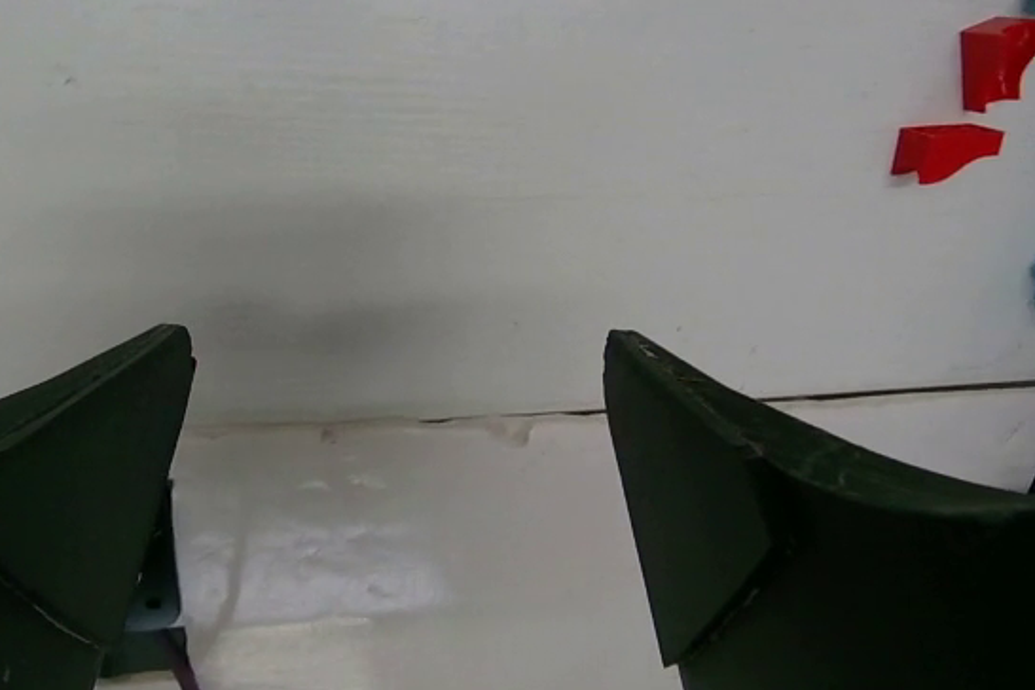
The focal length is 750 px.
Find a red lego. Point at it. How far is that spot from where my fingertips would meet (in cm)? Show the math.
Where the fingertips would meet: pixel (393, 345), depth ≈ 14.9 cm
Red lego: pixel (933, 150), depth ≈ 27.7 cm
Ahead = object depth − fingertip depth = 27.7 − 14.9 = 12.8 cm
Right of the fingertips ≈ 19.9 cm
Down from the fingertips ≈ -5.8 cm
Total distance = √(ahead² + right² + down²) = √(12.8² + 19.9² + (-5.8)²) = 24.4 cm
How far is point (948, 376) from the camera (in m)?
0.339
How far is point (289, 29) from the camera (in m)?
0.238
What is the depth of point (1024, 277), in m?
0.326
